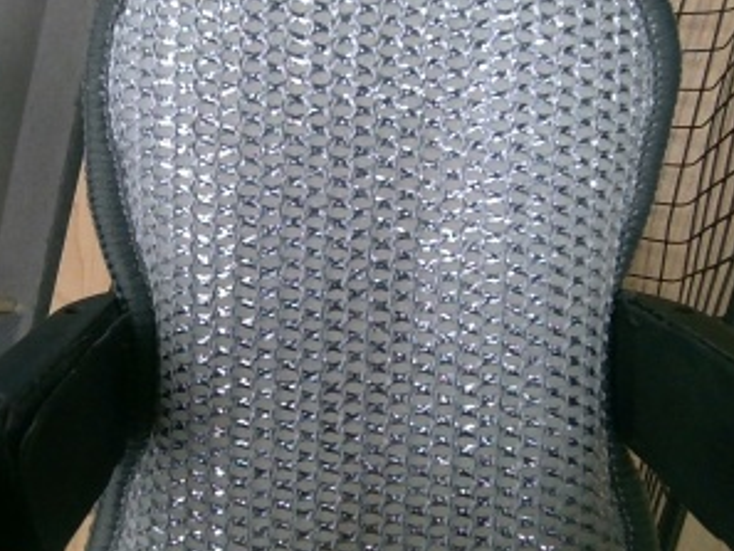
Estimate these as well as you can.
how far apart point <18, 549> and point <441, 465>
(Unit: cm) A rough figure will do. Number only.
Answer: 6
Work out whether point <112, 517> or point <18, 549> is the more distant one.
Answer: point <112, 517>
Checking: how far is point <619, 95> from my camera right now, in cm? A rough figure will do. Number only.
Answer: 8
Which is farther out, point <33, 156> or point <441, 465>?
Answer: point <33, 156>
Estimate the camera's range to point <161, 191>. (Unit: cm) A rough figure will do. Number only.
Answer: 7
